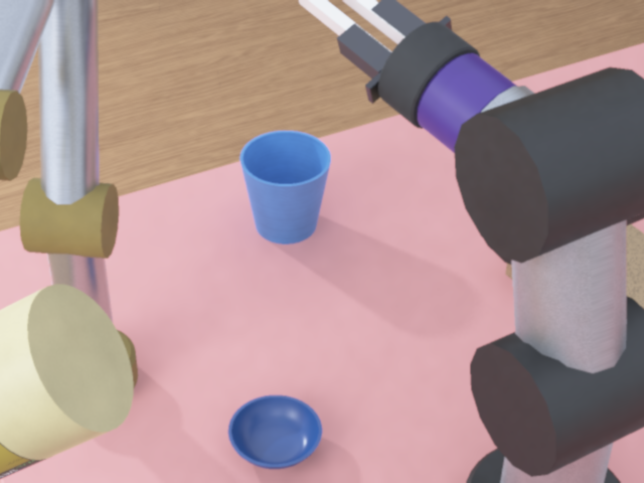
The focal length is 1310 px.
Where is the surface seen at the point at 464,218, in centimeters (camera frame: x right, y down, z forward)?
(14.8, -2.4, 136.4)

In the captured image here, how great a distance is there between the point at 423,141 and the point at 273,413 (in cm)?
44.1

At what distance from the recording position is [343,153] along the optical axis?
1.446 metres

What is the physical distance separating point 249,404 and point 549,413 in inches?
13.08

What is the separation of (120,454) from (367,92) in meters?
0.376

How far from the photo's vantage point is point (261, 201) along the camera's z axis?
1291 millimetres

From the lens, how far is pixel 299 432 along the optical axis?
1136 mm

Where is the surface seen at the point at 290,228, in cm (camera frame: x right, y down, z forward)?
(-3.2, -1.3, 131.2)

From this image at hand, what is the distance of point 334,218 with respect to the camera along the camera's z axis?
136.1cm

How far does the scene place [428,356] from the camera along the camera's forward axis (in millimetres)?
1213

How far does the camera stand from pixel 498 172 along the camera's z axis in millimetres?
844

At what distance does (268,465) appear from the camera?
1.087 metres

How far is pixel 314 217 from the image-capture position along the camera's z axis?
4.333 feet

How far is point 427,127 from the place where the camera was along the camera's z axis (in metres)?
1.024

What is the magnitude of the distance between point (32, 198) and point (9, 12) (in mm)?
187

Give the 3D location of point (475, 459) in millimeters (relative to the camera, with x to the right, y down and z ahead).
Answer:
(132, 187, 1122)
